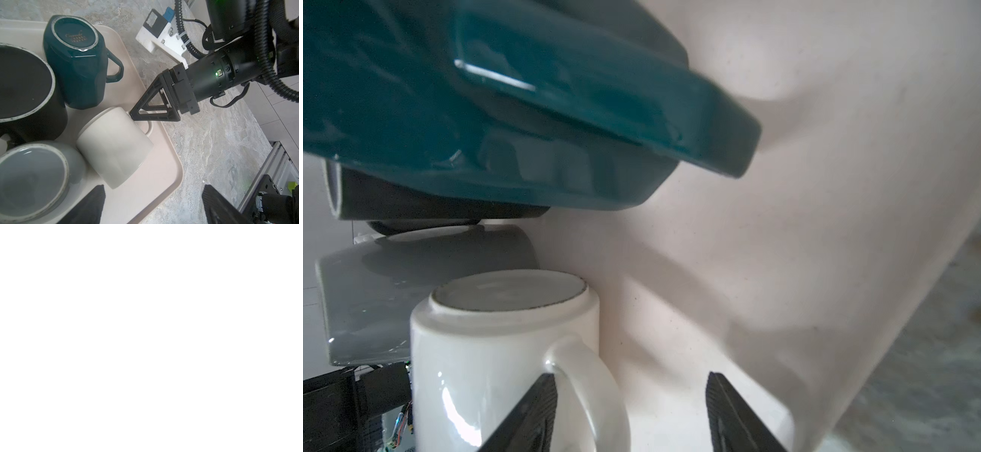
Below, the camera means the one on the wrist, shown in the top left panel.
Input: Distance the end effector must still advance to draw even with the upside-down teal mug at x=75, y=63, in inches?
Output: Roughly 3.6 in.
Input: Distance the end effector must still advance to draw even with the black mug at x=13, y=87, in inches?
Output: Roughly 2.1 in.
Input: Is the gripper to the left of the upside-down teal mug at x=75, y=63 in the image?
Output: No.
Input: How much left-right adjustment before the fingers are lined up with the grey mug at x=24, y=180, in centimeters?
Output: 9.9 cm to the left.
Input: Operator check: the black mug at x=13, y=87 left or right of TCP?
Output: Left.
